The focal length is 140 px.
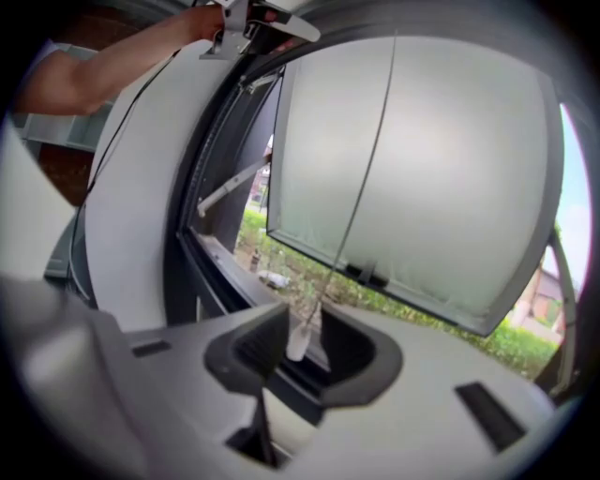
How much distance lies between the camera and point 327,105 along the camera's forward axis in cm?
32.8

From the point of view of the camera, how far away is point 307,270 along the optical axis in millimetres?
1756

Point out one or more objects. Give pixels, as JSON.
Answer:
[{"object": "small white toggle", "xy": [297, 340]}]

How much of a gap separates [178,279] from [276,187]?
468 mm

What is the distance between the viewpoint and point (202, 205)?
1.112ft

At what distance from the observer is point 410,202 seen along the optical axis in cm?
27.9

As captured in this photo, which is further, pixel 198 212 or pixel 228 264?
pixel 198 212

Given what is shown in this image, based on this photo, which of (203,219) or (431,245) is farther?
(203,219)

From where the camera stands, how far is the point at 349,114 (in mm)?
304

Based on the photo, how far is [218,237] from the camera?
45.9 centimetres

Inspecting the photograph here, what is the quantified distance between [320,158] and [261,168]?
7.84 inches

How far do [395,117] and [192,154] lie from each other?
1.705ft

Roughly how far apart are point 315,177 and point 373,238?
248 mm

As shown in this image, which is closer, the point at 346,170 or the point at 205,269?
the point at 205,269

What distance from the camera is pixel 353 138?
318 millimetres

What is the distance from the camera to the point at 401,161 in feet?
0.878

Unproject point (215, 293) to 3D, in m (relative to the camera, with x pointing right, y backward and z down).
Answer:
(-0.124, -0.172, 0.082)

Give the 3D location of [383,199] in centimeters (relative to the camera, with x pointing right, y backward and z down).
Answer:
(19.7, -31.5, -8.9)
